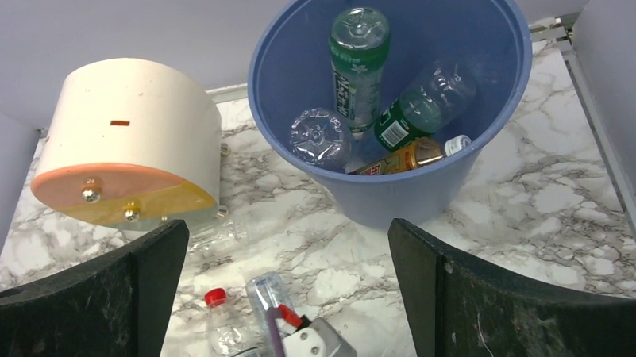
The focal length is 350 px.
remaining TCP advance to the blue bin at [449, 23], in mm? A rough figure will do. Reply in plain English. The gripper's remaining advance to be level with the blue bin is 275 mm.
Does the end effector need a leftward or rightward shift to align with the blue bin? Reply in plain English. Aligning the TCP with the blue bin requires a shift to the right.
